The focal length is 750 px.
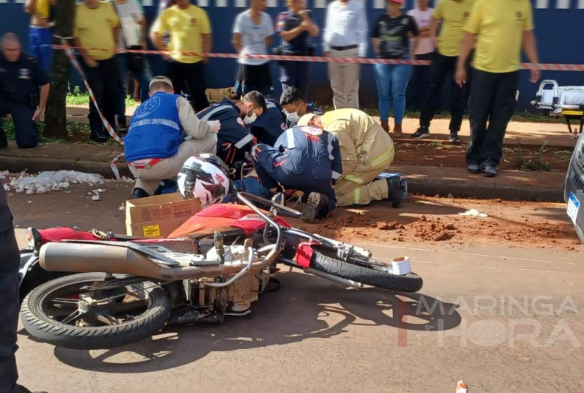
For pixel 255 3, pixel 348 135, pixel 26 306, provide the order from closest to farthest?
1. pixel 26 306
2. pixel 348 135
3. pixel 255 3

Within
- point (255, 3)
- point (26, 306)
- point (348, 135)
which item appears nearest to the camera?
point (26, 306)

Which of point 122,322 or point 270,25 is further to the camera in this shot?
point 270,25

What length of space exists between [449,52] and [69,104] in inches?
270

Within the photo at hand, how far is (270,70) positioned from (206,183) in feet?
19.5

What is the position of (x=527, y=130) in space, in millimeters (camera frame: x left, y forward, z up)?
(-3691, 11781, 1039)

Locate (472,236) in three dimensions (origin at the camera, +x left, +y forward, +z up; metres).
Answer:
(-1.68, 7.00, -0.37)

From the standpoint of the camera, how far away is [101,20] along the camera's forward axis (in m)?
10.2

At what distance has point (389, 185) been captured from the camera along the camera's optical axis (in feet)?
26.3

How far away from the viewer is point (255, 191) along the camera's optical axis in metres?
7.73

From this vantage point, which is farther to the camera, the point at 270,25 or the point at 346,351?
the point at 270,25

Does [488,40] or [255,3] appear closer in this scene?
[488,40]

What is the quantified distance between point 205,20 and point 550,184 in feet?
16.5

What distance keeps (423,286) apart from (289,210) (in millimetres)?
1160

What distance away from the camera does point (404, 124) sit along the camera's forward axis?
12.0 m

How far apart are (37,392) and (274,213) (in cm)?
232

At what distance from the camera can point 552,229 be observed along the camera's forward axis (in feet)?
24.0

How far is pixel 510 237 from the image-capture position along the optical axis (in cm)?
700

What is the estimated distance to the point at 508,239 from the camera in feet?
22.7

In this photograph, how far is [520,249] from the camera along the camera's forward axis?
666 cm

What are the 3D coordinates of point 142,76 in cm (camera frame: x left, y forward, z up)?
(227, 1142, 182)

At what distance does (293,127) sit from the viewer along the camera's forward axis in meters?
7.73

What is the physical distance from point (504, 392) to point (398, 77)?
668 cm
